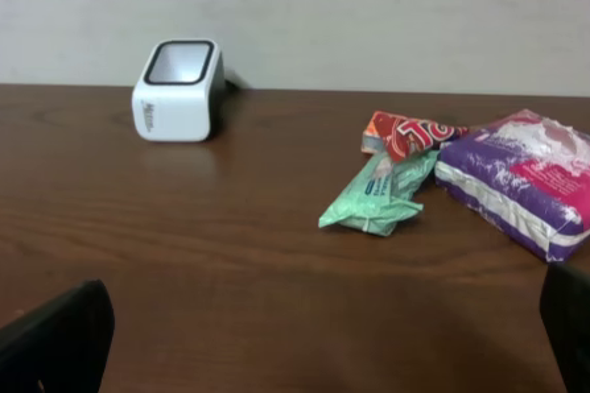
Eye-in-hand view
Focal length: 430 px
- L/R of the green packet at pixel (374,206) w.r.t. gripper: Right
- L/R of the white barcode scanner at pixel (180,89) w.r.t. gripper: Left
- the white barcode scanner at pixel (180,89) forward offset from the fingertips along the tool axis: 39.3 centimetres
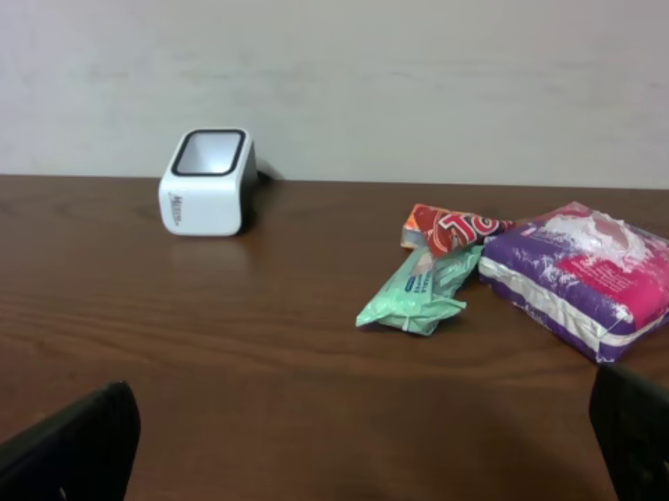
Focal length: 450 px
- L/R of the white barcode scanner at pixel (209,181) w.r.t. gripper: Left
- L/R of the green packet at pixel (414,304) w.r.t. gripper: Right
- the green packet at pixel (414,304) forward offset from the fingertips along the tool axis: 22.1 centimetres
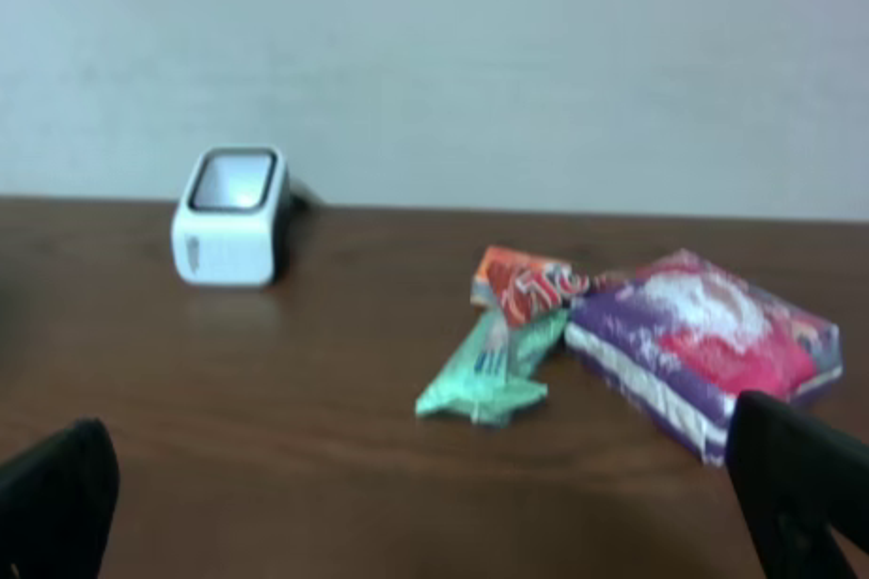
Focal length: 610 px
- L/R of the green packet at pixel (482,388) w.r.t. gripper: Right
- the green packet at pixel (482,388) forward offset from the fingertips along the tool axis: 23.9 centimetres
